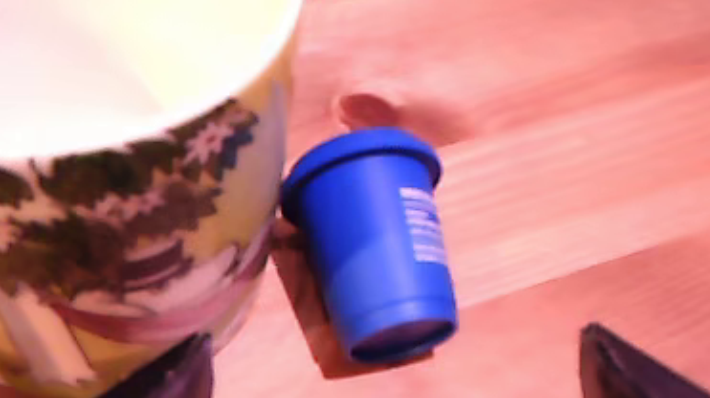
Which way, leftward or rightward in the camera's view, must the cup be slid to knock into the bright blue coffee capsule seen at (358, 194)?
Rightward.

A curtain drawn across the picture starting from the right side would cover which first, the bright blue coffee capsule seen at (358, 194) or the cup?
The bright blue coffee capsule.

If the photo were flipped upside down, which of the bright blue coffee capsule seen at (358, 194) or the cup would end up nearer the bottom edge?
The cup.

